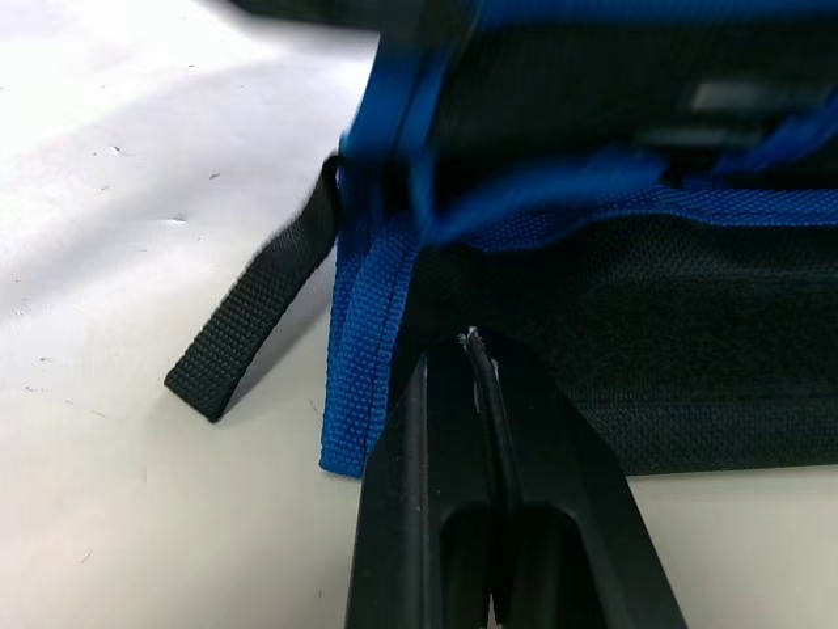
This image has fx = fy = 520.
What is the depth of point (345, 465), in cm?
9.0
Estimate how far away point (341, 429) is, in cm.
9.1
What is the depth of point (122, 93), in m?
0.161
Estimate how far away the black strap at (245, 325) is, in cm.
10.7
